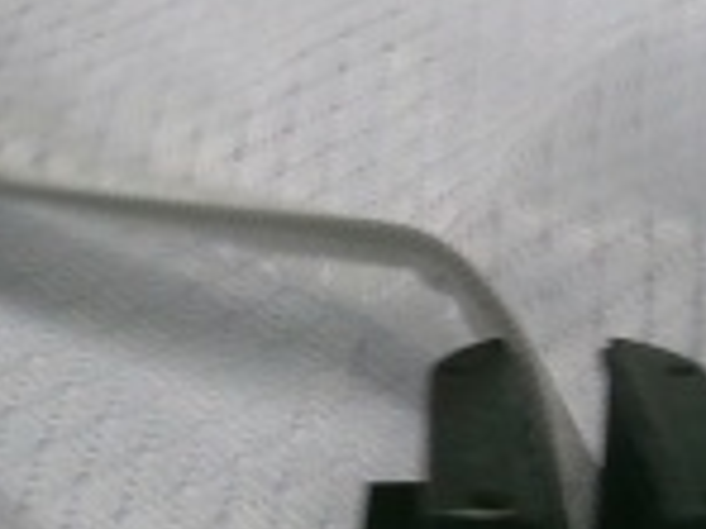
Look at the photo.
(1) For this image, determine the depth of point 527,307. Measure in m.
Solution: Maybe 0.11 m.
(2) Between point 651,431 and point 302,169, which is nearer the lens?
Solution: Point 651,431 sits closer.
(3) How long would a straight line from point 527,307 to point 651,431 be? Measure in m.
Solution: The distance is about 0.03 m.
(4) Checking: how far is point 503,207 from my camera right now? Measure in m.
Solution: It's 0.12 m away.
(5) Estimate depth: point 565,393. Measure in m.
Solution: 0.10 m, roughly.
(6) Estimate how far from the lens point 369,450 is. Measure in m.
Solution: The depth is 0.10 m.
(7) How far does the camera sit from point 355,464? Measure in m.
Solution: The depth is 0.10 m.
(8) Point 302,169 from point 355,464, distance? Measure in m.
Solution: Around 0.04 m, point to point.
